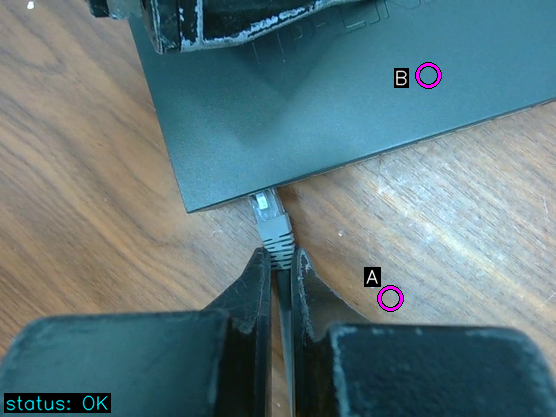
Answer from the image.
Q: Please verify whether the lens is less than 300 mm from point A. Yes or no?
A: Yes.
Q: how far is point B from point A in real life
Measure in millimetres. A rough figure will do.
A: 90
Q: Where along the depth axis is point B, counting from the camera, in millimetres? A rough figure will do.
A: 116
